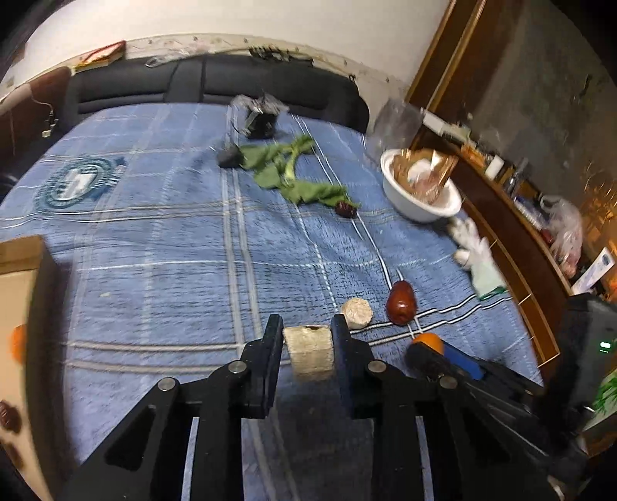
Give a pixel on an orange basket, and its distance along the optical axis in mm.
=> There isn't an orange basket in this view.
